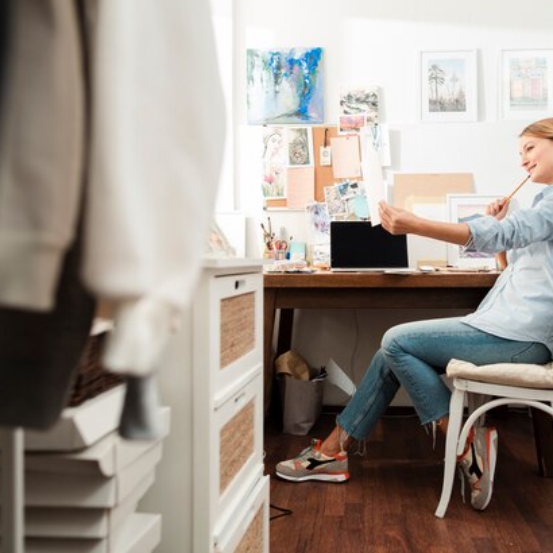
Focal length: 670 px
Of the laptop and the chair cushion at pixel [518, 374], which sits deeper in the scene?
The laptop is the more distant one.
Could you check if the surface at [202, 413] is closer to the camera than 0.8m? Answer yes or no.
No.
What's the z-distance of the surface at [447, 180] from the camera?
Somewhere near 2.98m.
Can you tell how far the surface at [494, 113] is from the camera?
It's about 3.00m away.
